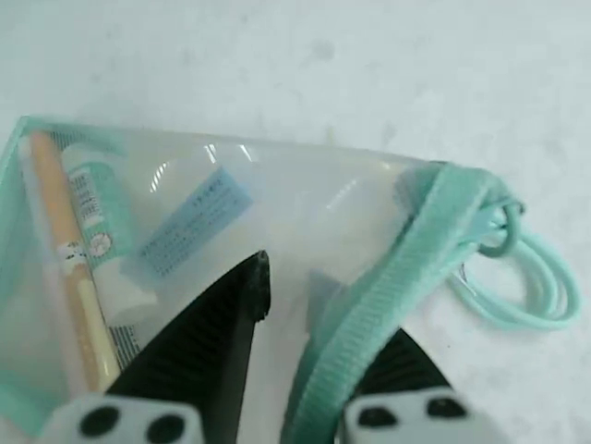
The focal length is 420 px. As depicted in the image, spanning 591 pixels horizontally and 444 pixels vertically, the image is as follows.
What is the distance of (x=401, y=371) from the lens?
0.085 meters

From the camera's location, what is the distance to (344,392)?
0.083m

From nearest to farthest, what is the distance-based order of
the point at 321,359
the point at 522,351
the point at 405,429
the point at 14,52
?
the point at 405,429 → the point at 321,359 → the point at 522,351 → the point at 14,52

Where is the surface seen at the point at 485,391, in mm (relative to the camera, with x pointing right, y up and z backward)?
(73, -69, -169)

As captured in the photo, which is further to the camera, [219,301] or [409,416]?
[219,301]

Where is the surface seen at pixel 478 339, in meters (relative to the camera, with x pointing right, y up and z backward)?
(0.072, -0.048, -0.172)

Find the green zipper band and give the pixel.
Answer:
(369,305)

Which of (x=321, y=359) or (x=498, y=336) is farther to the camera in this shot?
(x=498, y=336)

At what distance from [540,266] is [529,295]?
0.041 ft

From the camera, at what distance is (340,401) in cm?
8.2

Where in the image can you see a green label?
(92, 223)

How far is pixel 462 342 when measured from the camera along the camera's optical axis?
17.2 centimetres

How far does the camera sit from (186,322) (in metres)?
0.101

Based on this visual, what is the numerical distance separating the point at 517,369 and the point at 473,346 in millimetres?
19

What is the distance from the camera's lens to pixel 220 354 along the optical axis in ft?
0.300

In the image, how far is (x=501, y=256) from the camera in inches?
6.77

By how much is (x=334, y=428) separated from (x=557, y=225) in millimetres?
147

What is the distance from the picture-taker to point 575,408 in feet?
0.544
